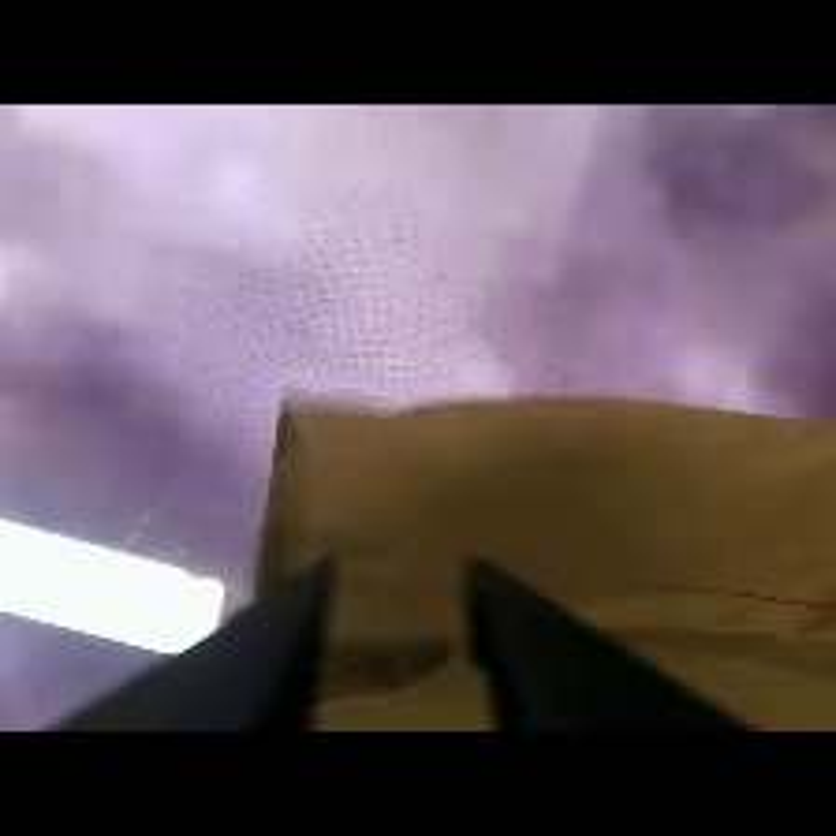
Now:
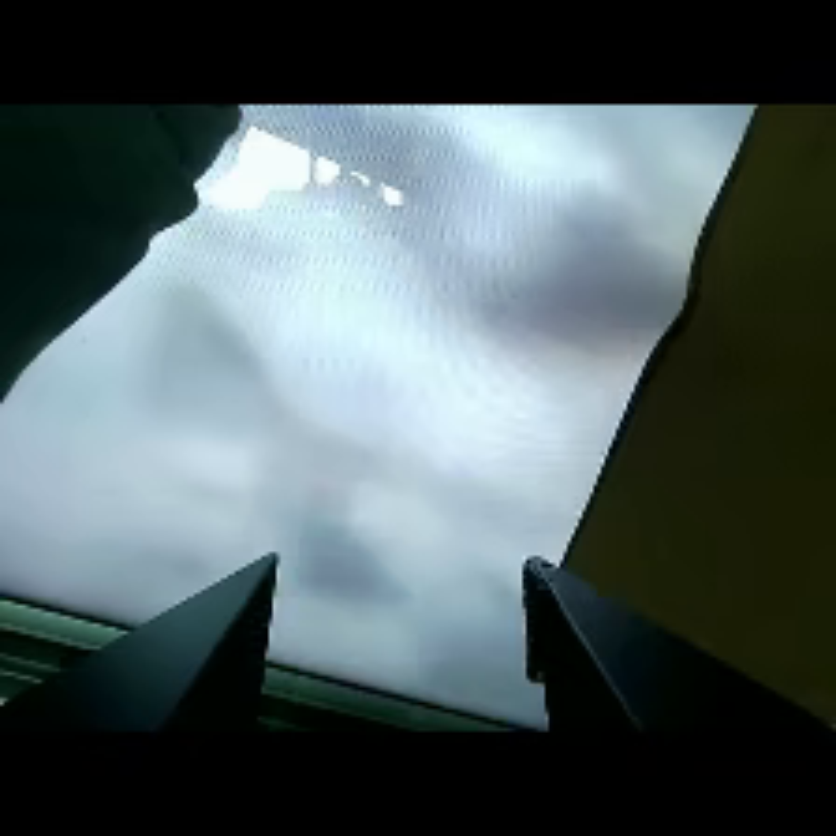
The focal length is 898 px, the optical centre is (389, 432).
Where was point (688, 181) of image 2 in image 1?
out of view
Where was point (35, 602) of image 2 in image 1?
out of view
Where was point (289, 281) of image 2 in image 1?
out of view
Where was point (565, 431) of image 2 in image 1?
out of view
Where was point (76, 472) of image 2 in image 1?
out of view
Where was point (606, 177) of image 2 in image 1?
out of view
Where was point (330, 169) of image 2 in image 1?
out of view
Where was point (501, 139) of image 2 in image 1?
out of view
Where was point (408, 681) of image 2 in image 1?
out of view
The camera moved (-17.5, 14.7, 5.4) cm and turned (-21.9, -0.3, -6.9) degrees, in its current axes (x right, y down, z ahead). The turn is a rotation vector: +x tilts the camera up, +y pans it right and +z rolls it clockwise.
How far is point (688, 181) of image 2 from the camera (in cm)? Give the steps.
Match in image 1: out of view, so can't triangulate
Depth by eye ~ 27.9 cm
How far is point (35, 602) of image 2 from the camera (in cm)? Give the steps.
Match in image 1: out of view, so can't triangulate
Depth by eye ~ 33.3 cm
